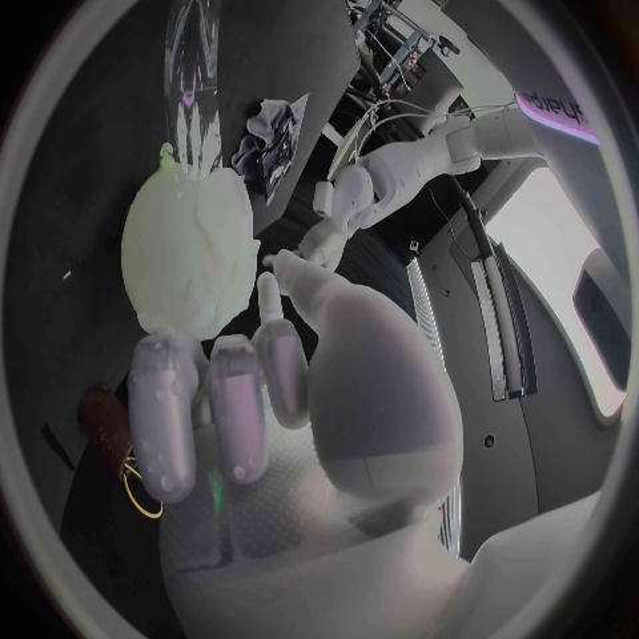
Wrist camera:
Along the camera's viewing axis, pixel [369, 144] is 1.76 m out.
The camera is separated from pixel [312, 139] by 0.49 m.
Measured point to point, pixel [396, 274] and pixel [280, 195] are 2.18 m apart.
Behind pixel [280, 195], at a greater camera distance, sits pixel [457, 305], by 1.02 m.
